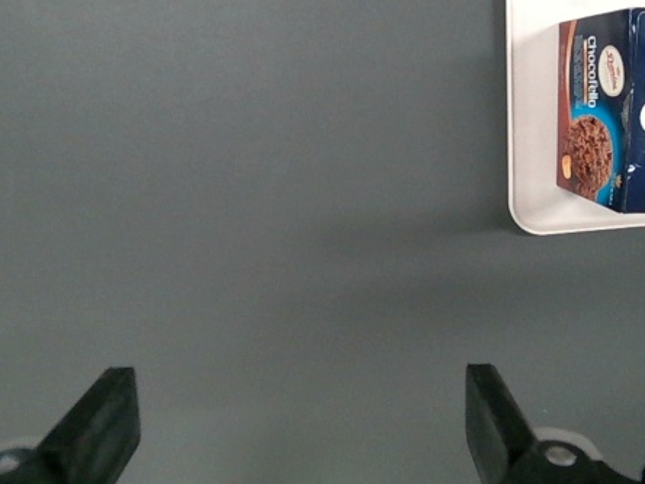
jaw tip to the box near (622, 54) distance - 0.32 meters
